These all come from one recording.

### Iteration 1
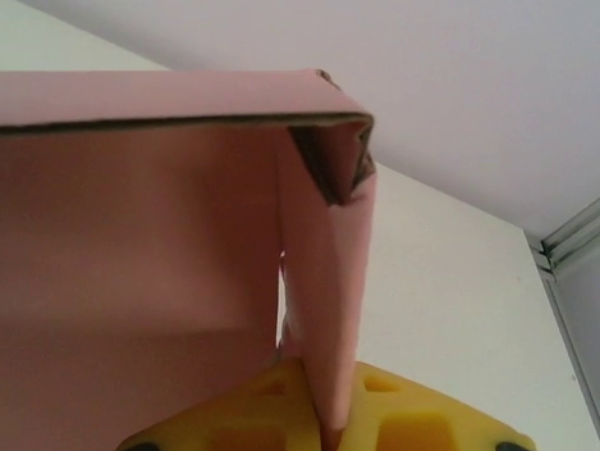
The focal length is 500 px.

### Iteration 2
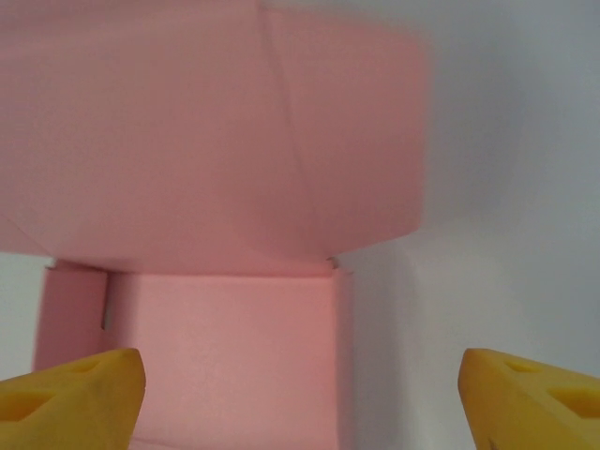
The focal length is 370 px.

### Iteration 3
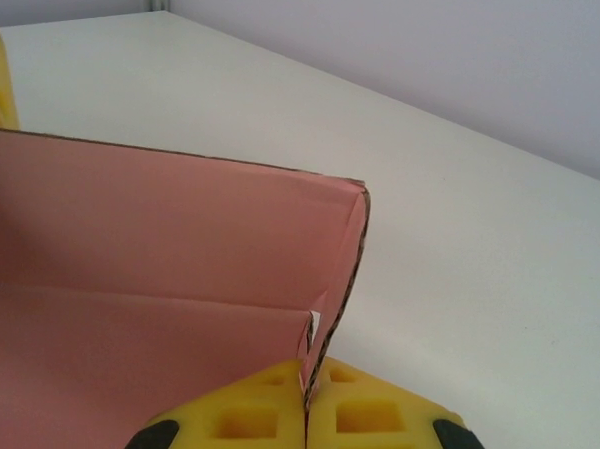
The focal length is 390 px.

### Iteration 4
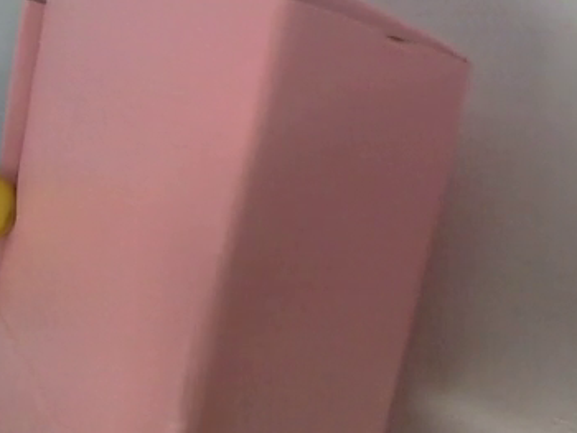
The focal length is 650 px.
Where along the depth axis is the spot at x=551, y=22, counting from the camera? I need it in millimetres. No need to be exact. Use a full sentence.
The spot at x=551, y=22 lies at roughly 125 mm from the camera.
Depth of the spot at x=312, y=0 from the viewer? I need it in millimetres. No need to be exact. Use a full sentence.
The depth of the spot at x=312, y=0 is 99 mm.
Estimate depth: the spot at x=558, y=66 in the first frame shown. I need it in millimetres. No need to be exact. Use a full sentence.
The distance from the camera to the spot at x=558, y=66 in the first frame shown comes out to 489 mm.
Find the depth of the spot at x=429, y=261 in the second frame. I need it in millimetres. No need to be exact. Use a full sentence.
The z-distance from the camera to the spot at x=429, y=261 in the second frame is 178 mm.
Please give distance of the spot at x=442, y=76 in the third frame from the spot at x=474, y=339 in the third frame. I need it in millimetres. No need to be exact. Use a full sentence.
The segment joining the spot at x=442, y=76 in the third frame and the spot at x=474, y=339 in the third frame has a length of 441 mm.
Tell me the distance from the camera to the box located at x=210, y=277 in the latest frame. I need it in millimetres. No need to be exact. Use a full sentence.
The distance from the camera to the box located at x=210, y=277 in the latest frame comes out to 102 mm.
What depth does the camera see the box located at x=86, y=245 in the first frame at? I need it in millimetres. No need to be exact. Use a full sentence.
From the look of it, the box located at x=86, y=245 in the first frame is 117 mm from the camera.
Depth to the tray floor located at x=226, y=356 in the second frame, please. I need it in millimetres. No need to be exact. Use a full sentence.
Along the camera's viewing axis, the tray floor located at x=226, y=356 in the second frame is 195 mm out.
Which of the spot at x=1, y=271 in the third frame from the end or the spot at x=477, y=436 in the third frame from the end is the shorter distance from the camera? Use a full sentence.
Depth-wise, of the spot at x=1, y=271 in the third frame from the end and the spot at x=477, y=436 in the third frame from the end, the nearer is the spot at x=477, y=436 in the third frame from the end.
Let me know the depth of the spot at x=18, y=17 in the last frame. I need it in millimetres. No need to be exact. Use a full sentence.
In camera coordinates, the spot at x=18, y=17 in the last frame has a depth of 338 mm.
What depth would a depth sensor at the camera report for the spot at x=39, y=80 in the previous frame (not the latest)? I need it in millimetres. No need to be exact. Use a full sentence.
The distance from the camera to the spot at x=39, y=80 in the previous frame (not the latest) is 426 mm.
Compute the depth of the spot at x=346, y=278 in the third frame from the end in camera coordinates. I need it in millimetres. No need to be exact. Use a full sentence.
The camera sees the spot at x=346, y=278 in the third frame from the end at a depth of 187 mm.
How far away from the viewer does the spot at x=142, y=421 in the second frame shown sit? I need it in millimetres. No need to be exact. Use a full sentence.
The picture puts the spot at x=142, y=421 in the second frame shown at a depth of 200 mm.
